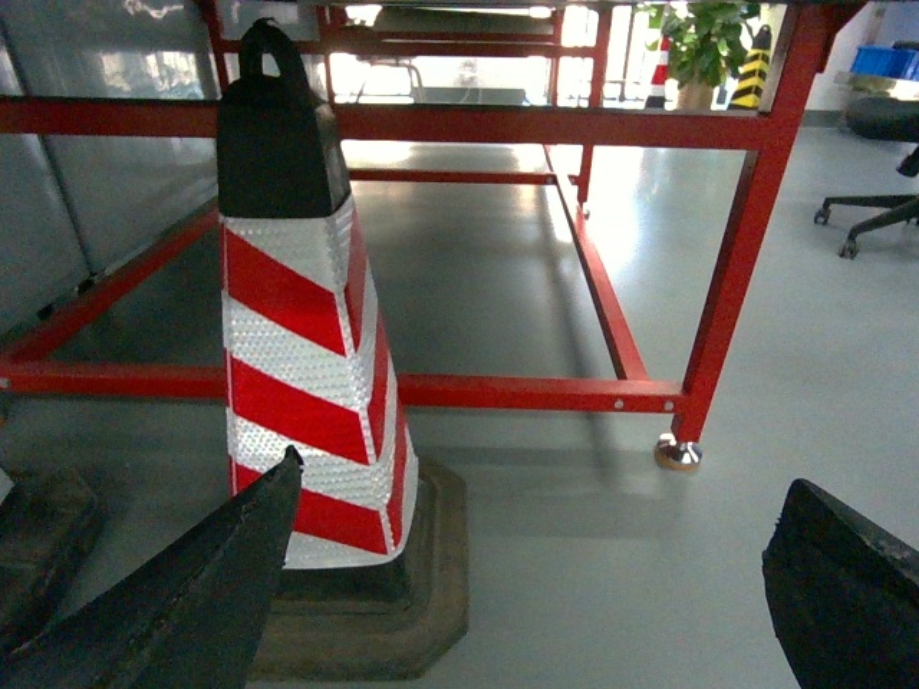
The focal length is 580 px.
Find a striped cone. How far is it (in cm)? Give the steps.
Position in the image: (310, 376)
Edge pixels: (289, 60), (331, 565)
Apparent span = √((331 − 289)² + (565 − 60)²) = 507 px
Real span ≈ 52.3 cm
Distance from the camera = focal length × real span ÷ apparent span = 580 × 52.3 ÷ 507 = 59.8 cm
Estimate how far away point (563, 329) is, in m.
1.355
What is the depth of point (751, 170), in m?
0.715
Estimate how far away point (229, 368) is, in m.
0.566
